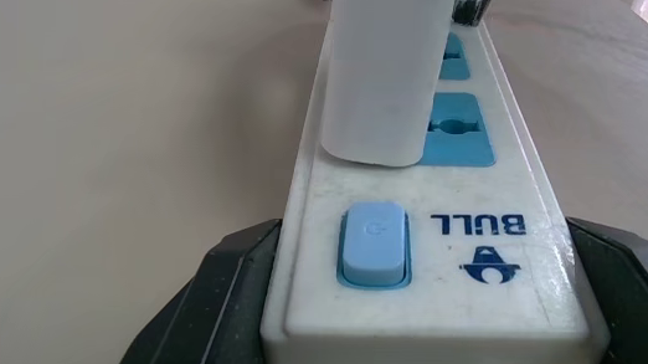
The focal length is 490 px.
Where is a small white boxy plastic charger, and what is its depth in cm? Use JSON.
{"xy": [430, 303], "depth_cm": 8.3}
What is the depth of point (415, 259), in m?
0.091
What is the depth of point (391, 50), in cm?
9.3
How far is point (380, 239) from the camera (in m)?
0.090
